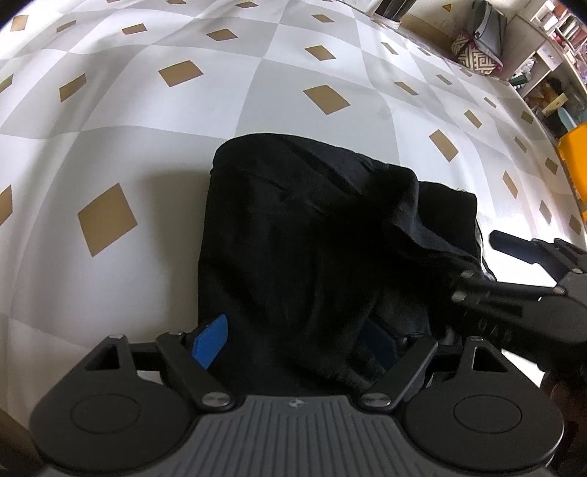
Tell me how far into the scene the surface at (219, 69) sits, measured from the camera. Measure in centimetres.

Its depth is about 25.0 cm.

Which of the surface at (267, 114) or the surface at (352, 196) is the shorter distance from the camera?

Pretty sure it's the surface at (352, 196).

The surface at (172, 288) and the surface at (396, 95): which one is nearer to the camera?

The surface at (172, 288) sits closer.

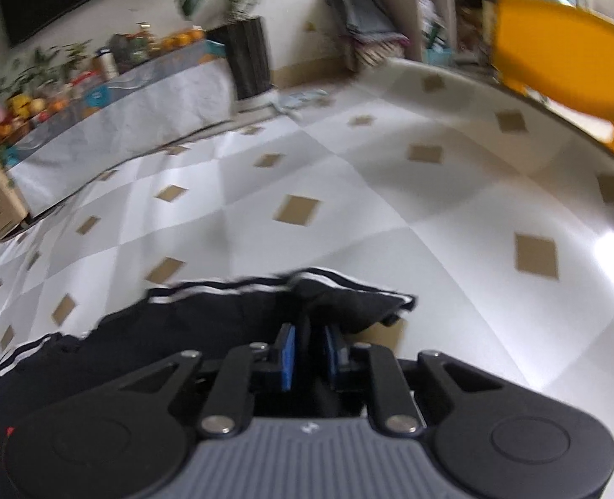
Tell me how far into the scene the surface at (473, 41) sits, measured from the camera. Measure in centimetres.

Its depth is about 158.9 cm.

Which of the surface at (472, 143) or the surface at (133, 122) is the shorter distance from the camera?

Pretty sure it's the surface at (472, 143).

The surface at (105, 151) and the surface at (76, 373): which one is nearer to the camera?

The surface at (76, 373) sits closer.

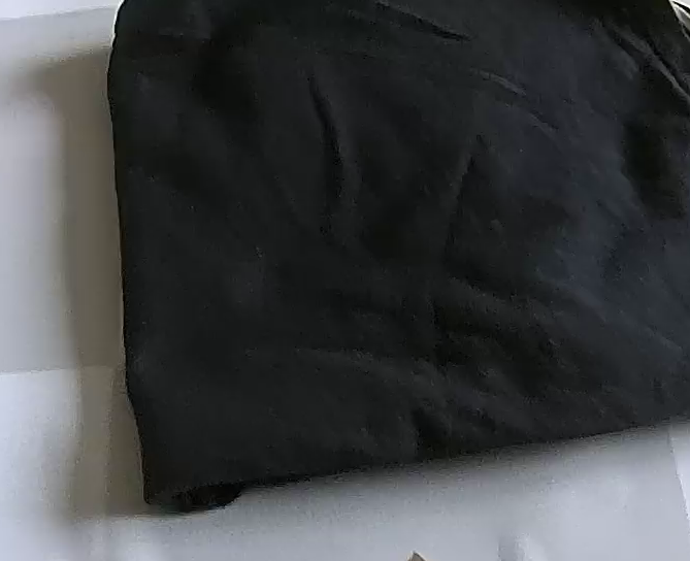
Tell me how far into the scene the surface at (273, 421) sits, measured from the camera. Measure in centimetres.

Its depth is about 20.4 cm.

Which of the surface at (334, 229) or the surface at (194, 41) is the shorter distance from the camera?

Pretty sure it's the surface at (334, 229).

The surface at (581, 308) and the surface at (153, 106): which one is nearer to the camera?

The surface at (581, 308) sits closer.

